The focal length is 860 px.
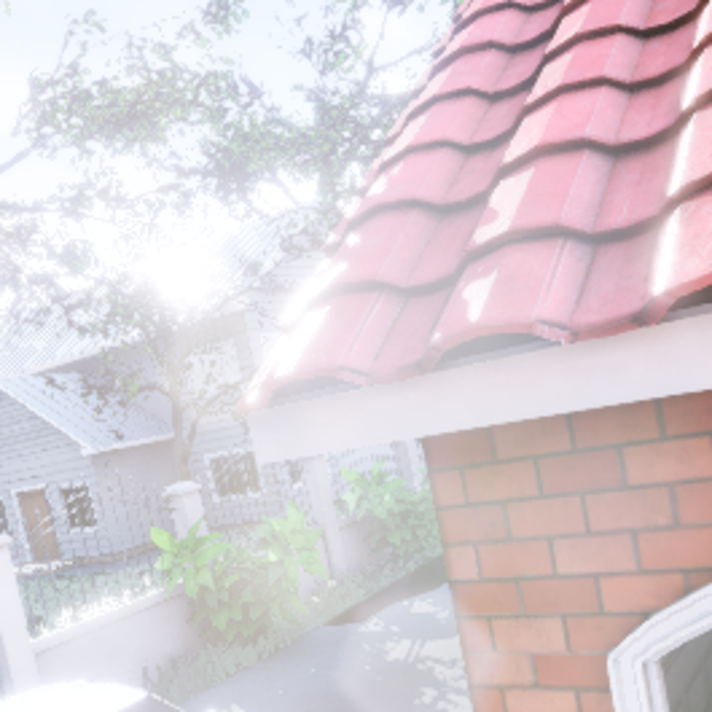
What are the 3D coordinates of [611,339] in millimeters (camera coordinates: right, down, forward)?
(576, -20, 2030)

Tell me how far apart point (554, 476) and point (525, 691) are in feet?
2.39

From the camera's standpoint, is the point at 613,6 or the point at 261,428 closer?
the point at 261,428

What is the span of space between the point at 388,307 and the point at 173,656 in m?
10.1

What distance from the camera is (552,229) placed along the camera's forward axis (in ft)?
7.63

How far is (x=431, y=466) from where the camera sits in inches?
112

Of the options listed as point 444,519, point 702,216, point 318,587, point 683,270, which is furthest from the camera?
point 318,587

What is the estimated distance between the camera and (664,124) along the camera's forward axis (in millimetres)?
2560

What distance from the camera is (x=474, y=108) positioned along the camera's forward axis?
3.38 meters

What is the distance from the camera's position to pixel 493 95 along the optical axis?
344 centimetres

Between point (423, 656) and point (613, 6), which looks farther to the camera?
point (423, 656)

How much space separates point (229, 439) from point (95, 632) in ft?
45.4

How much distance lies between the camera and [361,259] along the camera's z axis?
107 inches

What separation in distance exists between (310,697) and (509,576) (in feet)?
24.8

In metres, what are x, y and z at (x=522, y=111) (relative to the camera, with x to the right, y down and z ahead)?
(0.54, -0.77, 3.03)

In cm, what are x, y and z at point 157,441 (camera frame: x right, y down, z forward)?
(-591, 265, 2503)

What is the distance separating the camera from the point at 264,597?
11.3 metres

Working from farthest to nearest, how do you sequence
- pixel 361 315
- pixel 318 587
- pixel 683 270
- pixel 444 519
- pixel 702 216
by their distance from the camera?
1. pixel 318 587
2. pixel 444 519
3. pixel 361 315
4. pixel 702 216
5. pixel 683 270

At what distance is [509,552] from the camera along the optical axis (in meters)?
2.72

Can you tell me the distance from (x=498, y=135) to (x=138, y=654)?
9.66m

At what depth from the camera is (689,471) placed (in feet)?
7.97

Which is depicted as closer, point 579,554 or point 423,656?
point 579,554

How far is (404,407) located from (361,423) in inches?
5.7
